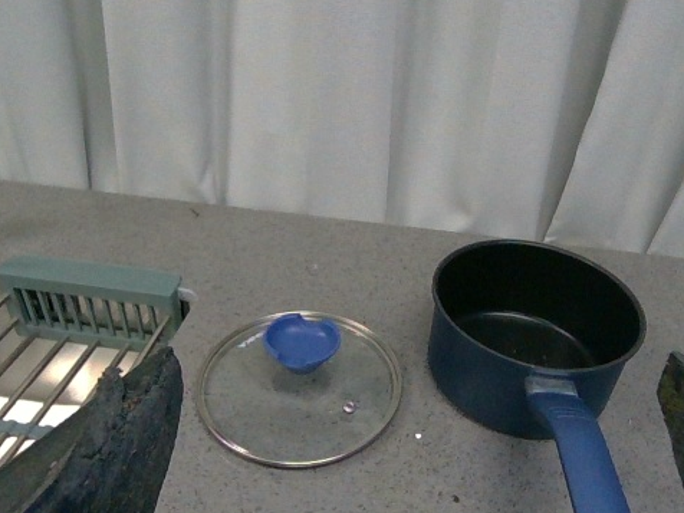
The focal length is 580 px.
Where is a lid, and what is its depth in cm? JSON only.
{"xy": [303, 417], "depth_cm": 45.3}
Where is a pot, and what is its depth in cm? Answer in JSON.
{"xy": [538, 331], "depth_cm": 55.1}
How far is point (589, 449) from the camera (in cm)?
32.3
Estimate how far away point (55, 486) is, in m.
0.066
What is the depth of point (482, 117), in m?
0.629
